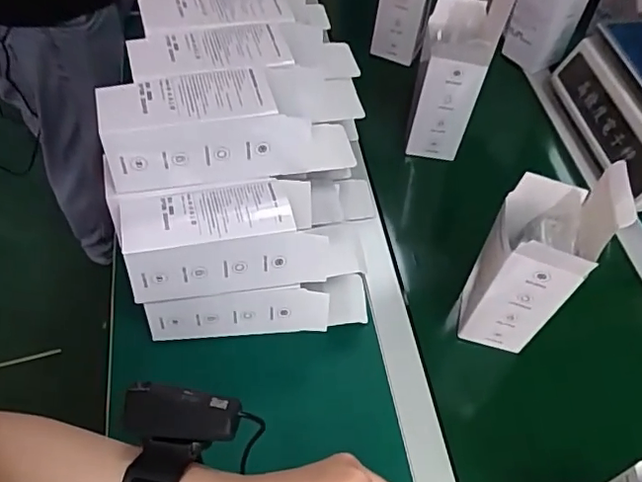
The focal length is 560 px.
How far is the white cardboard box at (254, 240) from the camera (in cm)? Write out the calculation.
Edges: (129, 280), (351, 253)
Actual size ~ 22.7 cm
Size in pixels = sqrt((351 - 129)**2 + (280 - 253)**2) = 224 px
Distance = focal length * actual size / size in pixels = 560 * 22.7 / 224 = 56.8 cm
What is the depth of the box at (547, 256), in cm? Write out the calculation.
Edges: (622, 160), (466, 340)
Actual size ~ 23.8 cm
Size in pixels = sqrt((622 - 466)**2 + (340 - 160)**2) = 238 px
Distance = focal length * actual size / size in pixels = 560 * 23.8 / 238 = 56.0 cm
